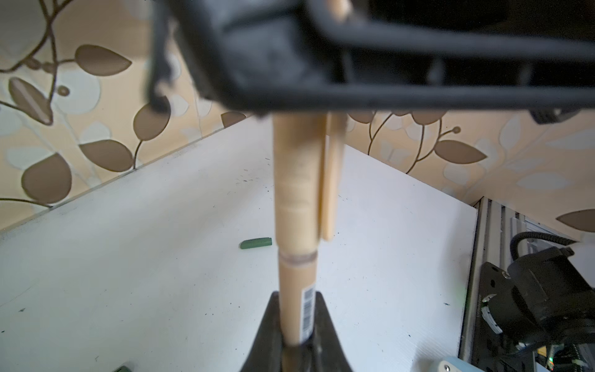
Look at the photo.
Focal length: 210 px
(1) Tell me whether the surface at (194, 181) is closer to the camera than the surface at (125, 291). Return JSON.
Solution: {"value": false}
(2) Is the surface at (77, 316) farther from the camera than the surface at (405, 196), or is it the other way around? Return JSON.
Solution: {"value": "surface at (405, 196)"}
(3) the camera and the surface at (422, 198) more than 70 cm apart? Return JSON.
Solution: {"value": false}
(4) Estimate the real-world distance between the surface at (206, 139) and the surface at (213, 189). Report lengths in cm. Return JSON.
Solution: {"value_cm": 20.3}
(5) If you measured from the camera, how much farther would the surface at (206, 139) be than the surface at (213, 189)? Report lengths in cm. Return JSON.
Solution: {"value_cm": 13.1}
(6) Work out how far the surface at (194, 181) is from the surface at (405, 196). Report lengths in cm. Return JSON.
Solution: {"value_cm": 51.8}
(7) Between the surface at (125, 291) and the surface at (422, 198), how far is it? Report lengths in cm. Return JSON.
Solution: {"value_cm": 63.1}
